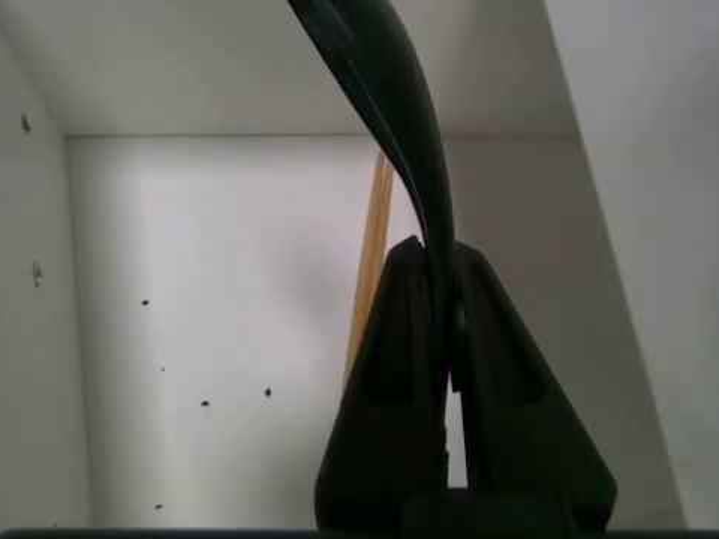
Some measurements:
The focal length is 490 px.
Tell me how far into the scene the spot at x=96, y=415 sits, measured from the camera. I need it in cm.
25.1 cm.

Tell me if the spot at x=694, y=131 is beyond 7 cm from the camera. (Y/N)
Y.

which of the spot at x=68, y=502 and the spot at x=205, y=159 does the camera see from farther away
The spot at x=205, y=159.

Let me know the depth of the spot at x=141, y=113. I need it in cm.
25.9 cm.

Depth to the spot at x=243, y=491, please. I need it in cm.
25.4 cm.

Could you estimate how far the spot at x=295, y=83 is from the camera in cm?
25.0 cm.

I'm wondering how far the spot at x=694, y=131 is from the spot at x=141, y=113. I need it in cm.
24.6 cm.

